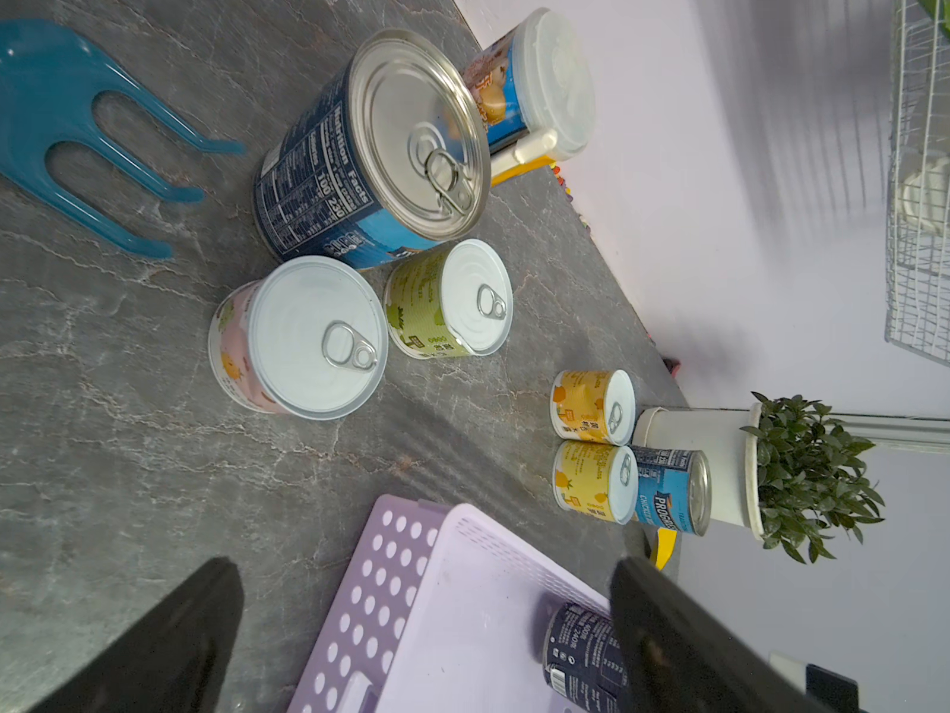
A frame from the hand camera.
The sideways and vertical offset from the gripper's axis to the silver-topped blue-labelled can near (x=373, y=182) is 19 millimeters to the left and 72 millimeters up.
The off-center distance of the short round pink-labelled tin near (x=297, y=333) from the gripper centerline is 57 millimeters to the left.
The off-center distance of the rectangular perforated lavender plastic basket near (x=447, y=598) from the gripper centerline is 23 millimeters to the right.
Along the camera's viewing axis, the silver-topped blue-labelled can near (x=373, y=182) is 160 millimeters out.
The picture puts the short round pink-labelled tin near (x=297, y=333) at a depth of 187 millimeters.
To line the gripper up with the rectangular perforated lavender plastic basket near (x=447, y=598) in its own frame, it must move 227 millimeters down.
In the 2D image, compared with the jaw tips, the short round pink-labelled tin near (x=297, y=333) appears higher.
